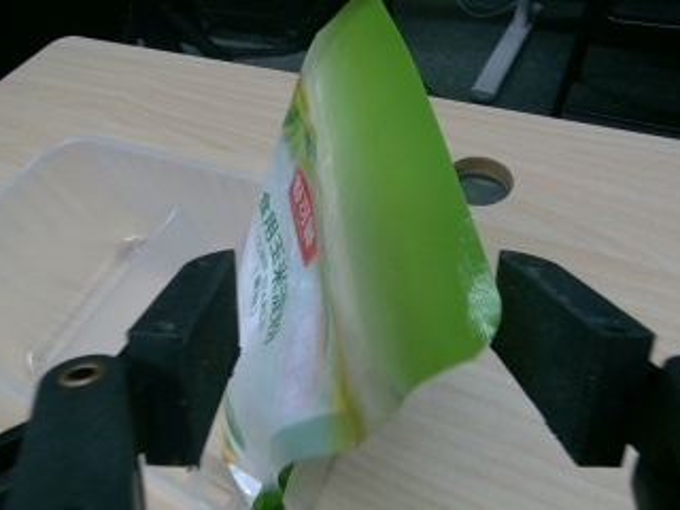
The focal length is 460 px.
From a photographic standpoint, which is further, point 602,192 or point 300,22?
point 300,22

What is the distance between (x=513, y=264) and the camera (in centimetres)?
9.0

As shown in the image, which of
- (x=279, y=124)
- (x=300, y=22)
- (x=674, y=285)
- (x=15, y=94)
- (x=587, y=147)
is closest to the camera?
(x=674, y=285)

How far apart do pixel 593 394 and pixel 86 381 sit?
7.3 cm

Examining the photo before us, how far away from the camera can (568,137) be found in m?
0.359

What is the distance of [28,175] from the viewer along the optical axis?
272mm

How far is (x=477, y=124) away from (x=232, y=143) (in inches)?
8.16

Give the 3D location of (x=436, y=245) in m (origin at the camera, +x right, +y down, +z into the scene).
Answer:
(0.020, -0.002, 0.095)

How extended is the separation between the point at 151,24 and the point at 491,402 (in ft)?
5.026

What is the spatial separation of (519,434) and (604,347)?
7.83 inches

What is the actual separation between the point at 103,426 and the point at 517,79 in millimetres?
1542

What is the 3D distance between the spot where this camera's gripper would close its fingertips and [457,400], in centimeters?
17.0

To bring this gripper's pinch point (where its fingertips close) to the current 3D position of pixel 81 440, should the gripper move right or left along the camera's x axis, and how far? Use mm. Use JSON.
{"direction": "left", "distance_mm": 35}

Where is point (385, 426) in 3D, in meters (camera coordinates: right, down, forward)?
(0.025, 0.093, 0.251)

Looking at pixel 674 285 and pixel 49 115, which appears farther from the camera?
pixel 49 115

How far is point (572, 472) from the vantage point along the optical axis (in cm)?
22.8

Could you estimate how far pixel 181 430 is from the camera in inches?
2.72

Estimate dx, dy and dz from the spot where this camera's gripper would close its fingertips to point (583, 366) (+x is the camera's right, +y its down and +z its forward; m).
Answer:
(0.031, 0.011, -0.042)

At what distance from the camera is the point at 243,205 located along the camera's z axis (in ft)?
0.853

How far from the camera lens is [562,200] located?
32.5 cm

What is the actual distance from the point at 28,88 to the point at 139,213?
317mm

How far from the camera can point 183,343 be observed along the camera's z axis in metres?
0.066

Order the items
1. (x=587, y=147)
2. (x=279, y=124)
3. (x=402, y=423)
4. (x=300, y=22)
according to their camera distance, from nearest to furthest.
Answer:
(x=402, y=423) → (x=587, y=147) → (x=279, y=124) → (x=300, y=22)

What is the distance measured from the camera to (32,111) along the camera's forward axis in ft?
1.558

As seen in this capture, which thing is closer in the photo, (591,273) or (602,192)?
(591,273)

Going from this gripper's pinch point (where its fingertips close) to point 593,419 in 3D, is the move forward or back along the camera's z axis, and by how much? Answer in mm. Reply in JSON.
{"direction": "back", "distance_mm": 42}

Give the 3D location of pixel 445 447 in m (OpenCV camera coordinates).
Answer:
(0.055, 0.100, 0.242)
